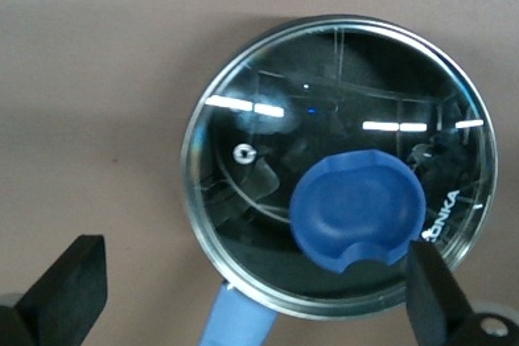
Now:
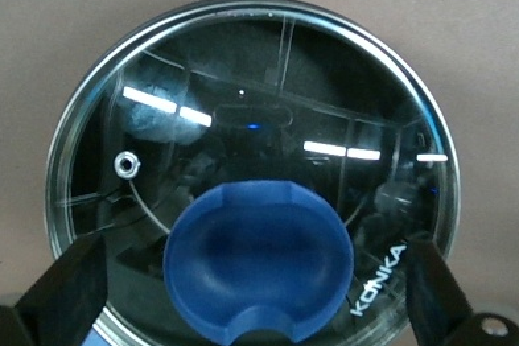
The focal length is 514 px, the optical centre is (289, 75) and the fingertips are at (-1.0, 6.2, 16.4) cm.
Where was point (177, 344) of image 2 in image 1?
[290, 286]
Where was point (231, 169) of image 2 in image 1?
[322, 147]
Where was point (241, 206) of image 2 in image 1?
[340, 171]
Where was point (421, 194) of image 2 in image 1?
[466, 151]
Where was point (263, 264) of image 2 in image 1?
[360, 211]
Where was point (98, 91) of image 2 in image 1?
[213, 102]
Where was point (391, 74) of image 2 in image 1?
[432, 62]
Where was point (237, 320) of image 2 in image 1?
[345, 254]
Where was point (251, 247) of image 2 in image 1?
[350, 200]
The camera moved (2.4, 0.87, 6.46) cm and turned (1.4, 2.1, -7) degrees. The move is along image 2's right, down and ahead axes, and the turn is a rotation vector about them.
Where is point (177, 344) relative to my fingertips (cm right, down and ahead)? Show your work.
In image 1: (290, 286)
Lens distortion: small
Without the rotation = (290, 286) rotated by (-1.4, -2.1, 7) degrees = (244, 299)
Disparity in x = 244 - 177 = 67 px
Pixels from centre = 244 - 289 = -45 px
Depth = (focal length * move right - pixels from centre * move ahead) / disparity = (514 * 2.4 - (-45) * 6.46) / 67 = (1233.6 - (-290.7)) / 67 = 1524.3 / 67 = 22.8 cm
Right of the camera = (x - centre x) * depth / focal length = (177 - 289) * 22.8 / 514 = -5.0 cm
Down from the camera = (y - centre y) * depth / focal length = (344 - 75) * 22.8 / 514 = 11.9 cm
Offset = (right, down, depth) - fingertips = (-5.0, 11.9, 22.8) - (-1.0, 6.2, 16.4) = (-4.0, 5.7, 6.4) cm
Between the fingers? no
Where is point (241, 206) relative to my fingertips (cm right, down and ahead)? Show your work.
In image 1: (340, 171)
Lens distortion: small
Without the rotation = (340, 171) rotated by (-1.4, -2.1, 7) degrees = (308, 188)
Disparity in x = 308 - 241 = 67 px
Pixels from centre = 308 - 289 = 19 px
Depth = (focal length * move right - pixels from centre * move ahead) / disparity = (514 * 2.4 - 19 * 6.46) / 67 = (1233.6 - 122.74) / 67 = 1110.86 / 67 = 16.6 cm
Right of the camera = (x - centre x) * depth / focal length = (241 - 289) * 16.6 / 514 = -1.6 cm
Down from the camera = (y - centre y) * depth / focal length = (206 - 75) * 16.6 / 514 = 4.2 cm
Offset = (right, down, depth) - fingertips = (-1.6, 4.2, 16.6) - (-1.0, 6.2, 16.4) = (-0.6, -2.0, 0.2) cm
Between the fingers? no
